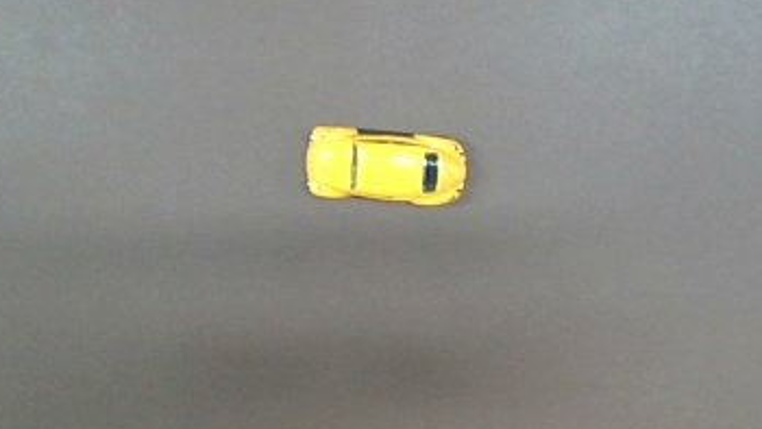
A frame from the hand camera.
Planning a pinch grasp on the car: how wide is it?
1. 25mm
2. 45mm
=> 2
